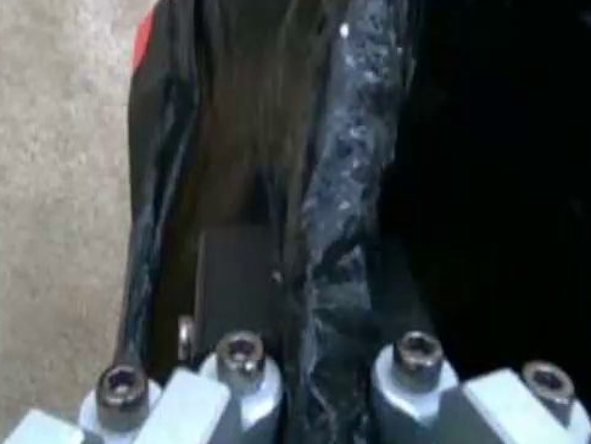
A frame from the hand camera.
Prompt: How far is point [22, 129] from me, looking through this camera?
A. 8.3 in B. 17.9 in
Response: B

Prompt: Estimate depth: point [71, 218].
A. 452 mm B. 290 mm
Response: A

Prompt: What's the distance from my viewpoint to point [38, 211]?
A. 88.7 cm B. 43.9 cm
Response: B

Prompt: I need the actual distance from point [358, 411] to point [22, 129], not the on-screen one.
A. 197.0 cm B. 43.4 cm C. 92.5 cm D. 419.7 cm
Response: B

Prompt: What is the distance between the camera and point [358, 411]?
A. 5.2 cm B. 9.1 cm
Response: B

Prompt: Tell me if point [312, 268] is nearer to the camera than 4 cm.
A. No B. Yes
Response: A

